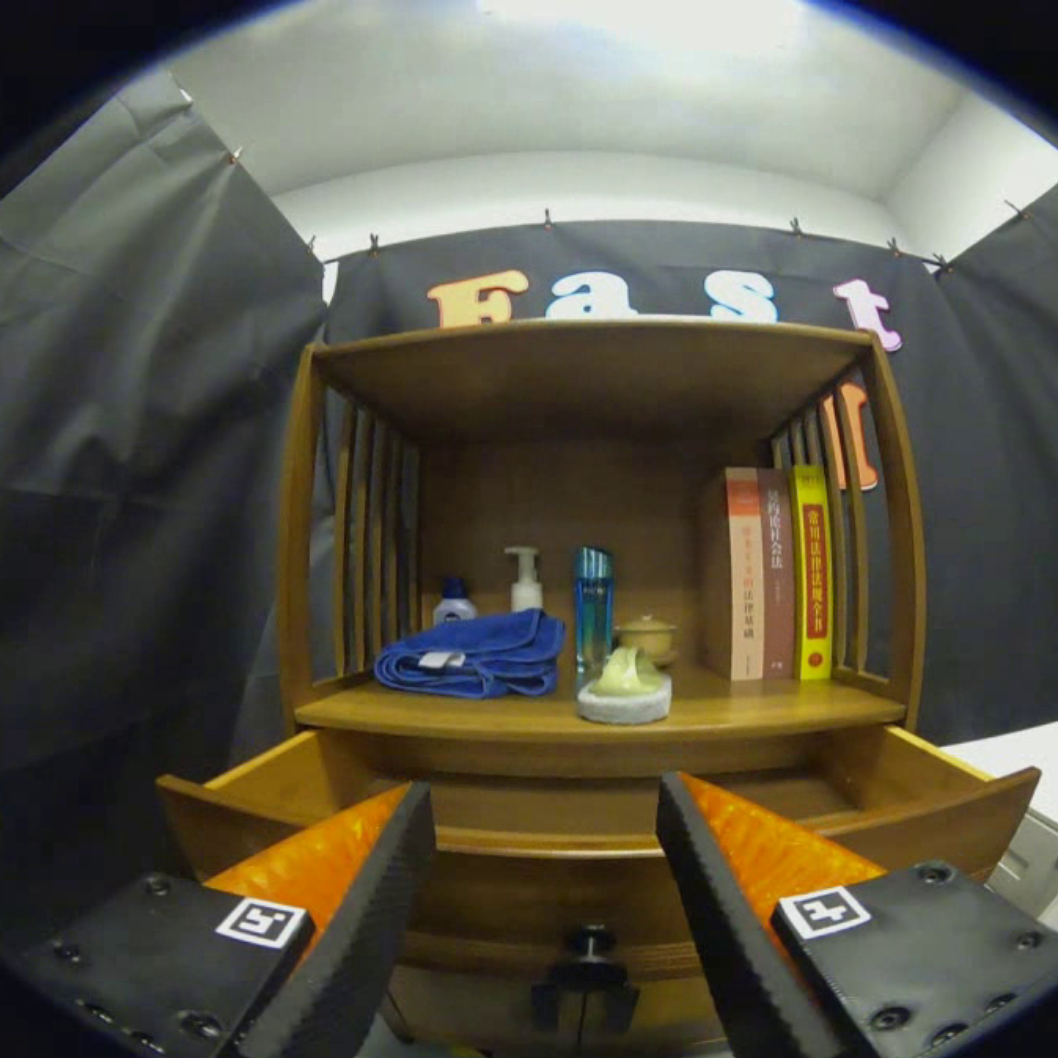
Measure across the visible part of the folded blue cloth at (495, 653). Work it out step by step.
Actual size ~ 19.3 cm
Opposite edges: (381, 653), (560, 653)
Size in pixels = 560 - 381 = 179 px
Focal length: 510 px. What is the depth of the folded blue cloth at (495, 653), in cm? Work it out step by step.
Depth = focal length * actual size / size in pixels = 510 * 19.3 / 179 = 55.0 cm
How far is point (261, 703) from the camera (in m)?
0.961
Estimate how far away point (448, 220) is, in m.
1.226
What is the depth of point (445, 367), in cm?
48.2
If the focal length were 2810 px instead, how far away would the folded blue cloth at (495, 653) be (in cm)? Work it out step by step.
Depth = focal length * actual size / size in pixels = 2810 * 19.3 / 179 = 303.0 cm
